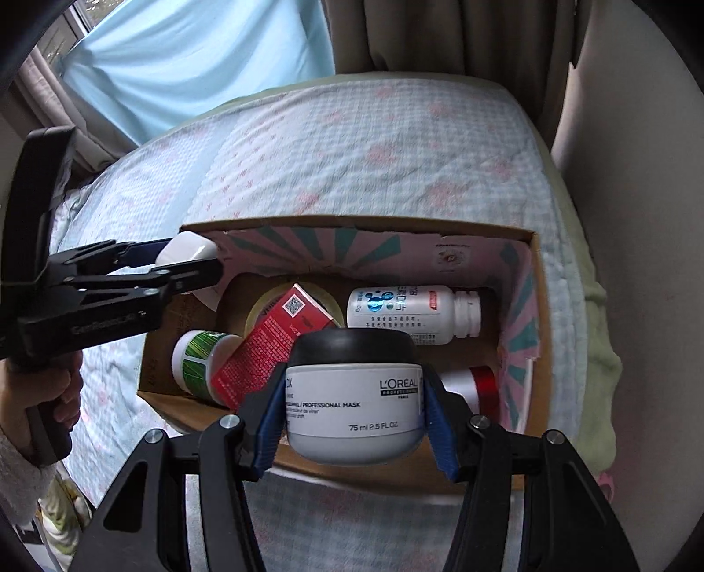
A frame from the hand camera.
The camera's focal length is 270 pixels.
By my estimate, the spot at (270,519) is 0.200 m from the camera.
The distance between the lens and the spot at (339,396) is 0.080 m.
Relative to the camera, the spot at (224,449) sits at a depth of 0.059 m.
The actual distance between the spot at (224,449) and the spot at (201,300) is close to 0.235 m.
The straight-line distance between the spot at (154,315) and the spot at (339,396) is 0.093 m.
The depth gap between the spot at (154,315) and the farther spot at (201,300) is 0.153 m.
